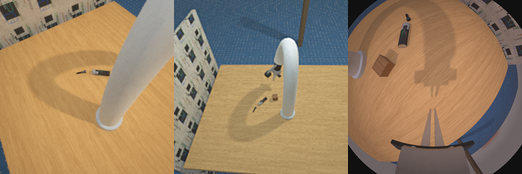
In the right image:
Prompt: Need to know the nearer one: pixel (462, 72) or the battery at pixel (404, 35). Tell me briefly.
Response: The battery at pixel (404, 35).

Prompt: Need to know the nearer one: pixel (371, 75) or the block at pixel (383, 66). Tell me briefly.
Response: The block at pixel (383, 66).

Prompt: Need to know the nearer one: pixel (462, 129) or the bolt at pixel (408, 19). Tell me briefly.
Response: The bolt at pixel (408, 19).

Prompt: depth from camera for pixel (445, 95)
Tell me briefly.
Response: Depth: 152 mm.

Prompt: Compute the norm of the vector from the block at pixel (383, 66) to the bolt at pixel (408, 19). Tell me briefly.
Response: Roughly 152 mm in a straight line.

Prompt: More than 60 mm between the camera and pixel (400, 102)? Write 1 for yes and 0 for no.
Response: 1

